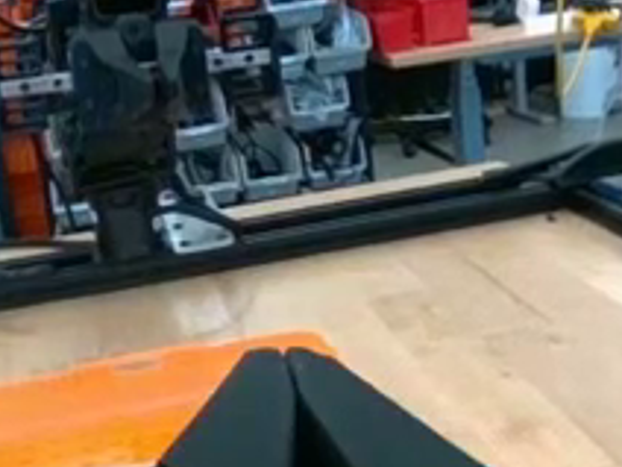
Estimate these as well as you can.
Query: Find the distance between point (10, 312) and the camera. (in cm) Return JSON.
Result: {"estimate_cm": 71.5}
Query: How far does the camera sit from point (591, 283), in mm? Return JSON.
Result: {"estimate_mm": 657}
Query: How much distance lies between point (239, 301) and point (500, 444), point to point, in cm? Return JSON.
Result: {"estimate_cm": 26.6}
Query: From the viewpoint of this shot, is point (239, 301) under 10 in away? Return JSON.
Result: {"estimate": false}
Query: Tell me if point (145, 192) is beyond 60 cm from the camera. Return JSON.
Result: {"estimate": true}
